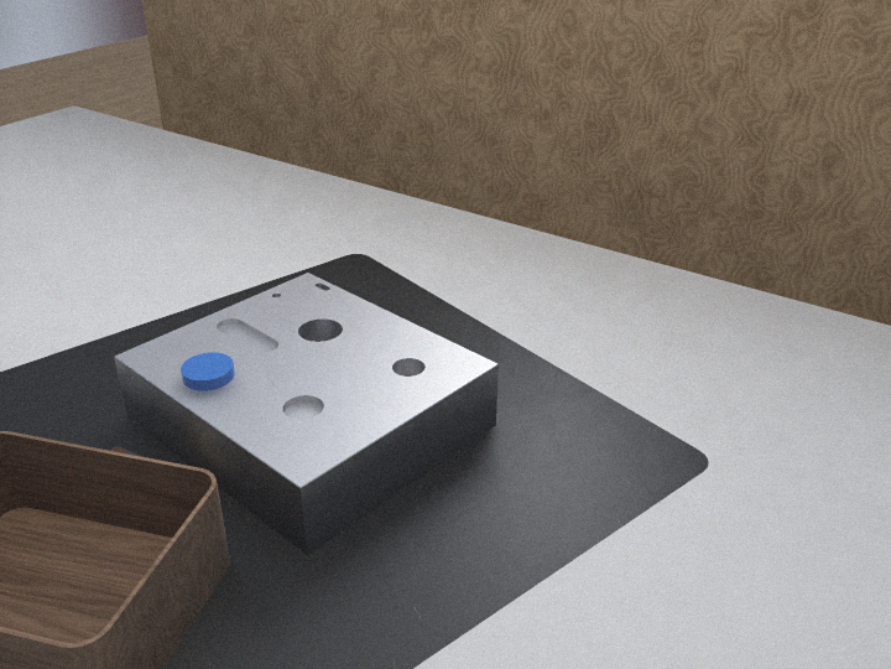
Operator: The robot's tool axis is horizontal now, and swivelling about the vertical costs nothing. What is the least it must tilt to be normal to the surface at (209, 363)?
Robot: about 90°
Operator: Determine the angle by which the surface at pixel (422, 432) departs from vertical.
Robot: about 0°
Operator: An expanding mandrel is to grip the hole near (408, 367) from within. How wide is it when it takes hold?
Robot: about 21 mm
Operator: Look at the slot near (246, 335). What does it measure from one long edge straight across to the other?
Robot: about 19 mm
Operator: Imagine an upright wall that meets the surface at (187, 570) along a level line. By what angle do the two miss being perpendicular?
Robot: about 90°
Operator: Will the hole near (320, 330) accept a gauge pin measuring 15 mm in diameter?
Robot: yes
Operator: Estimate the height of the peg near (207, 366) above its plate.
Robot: about 8 mm
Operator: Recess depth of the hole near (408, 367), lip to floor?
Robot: about 12 mm
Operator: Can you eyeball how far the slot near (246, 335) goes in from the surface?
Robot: about 4 mm
